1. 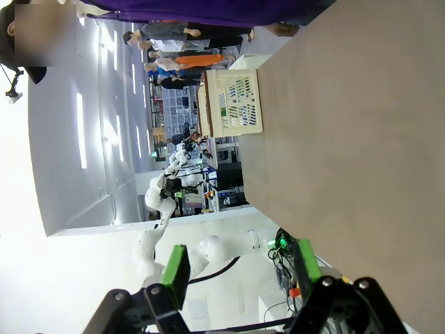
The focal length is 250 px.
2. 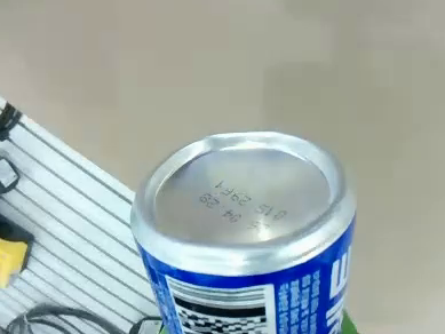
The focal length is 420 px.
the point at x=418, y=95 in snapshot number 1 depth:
25 centimeters.
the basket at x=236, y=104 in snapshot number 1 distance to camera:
86 centimeters.
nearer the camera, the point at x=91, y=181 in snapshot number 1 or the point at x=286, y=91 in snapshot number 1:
The point at x=286, y=91 in snapshot number 1.
